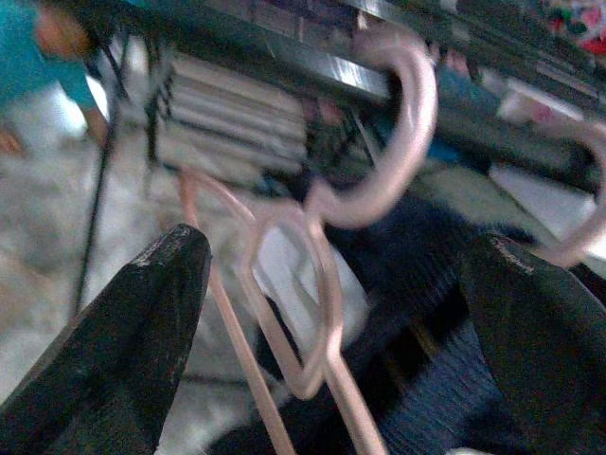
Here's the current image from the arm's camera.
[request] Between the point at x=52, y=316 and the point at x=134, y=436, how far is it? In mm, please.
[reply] 913 mm
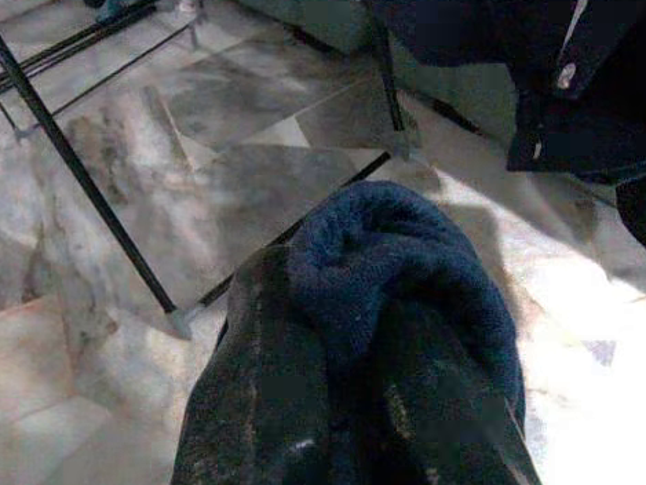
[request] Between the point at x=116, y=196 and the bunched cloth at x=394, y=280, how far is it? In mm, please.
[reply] 1001 mm
